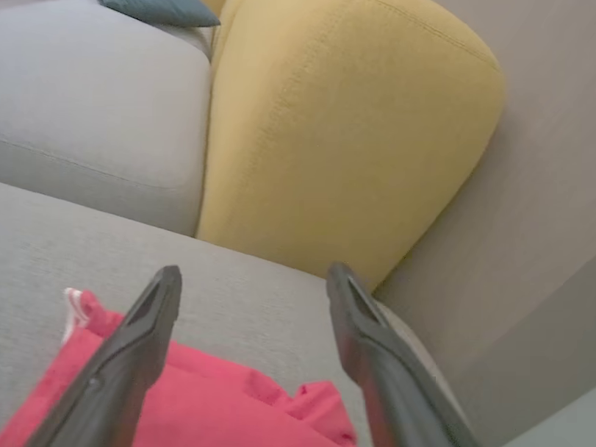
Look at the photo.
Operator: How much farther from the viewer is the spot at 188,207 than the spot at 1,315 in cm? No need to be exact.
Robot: Approx. 36 cm
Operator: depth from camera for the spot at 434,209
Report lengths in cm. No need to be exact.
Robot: Approx. 53 cm
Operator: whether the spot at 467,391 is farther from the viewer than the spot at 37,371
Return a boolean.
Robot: True
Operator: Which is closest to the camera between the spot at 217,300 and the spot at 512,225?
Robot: The spot at 217,300
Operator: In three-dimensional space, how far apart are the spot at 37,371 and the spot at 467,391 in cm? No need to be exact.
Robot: Approx. 48 cm
